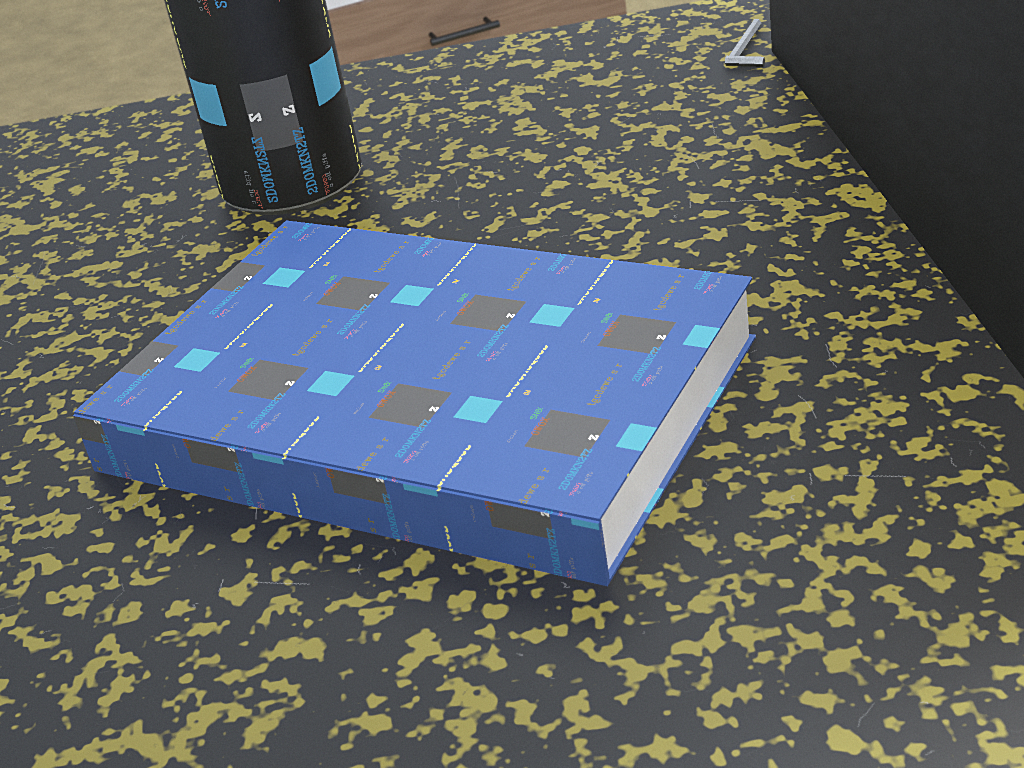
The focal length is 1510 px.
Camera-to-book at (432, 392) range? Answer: 491 mm
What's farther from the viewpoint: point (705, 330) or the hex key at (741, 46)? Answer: the hex key at (741, 46)
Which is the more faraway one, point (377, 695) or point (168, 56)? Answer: point (168, 56)
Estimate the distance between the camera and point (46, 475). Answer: 528 mm
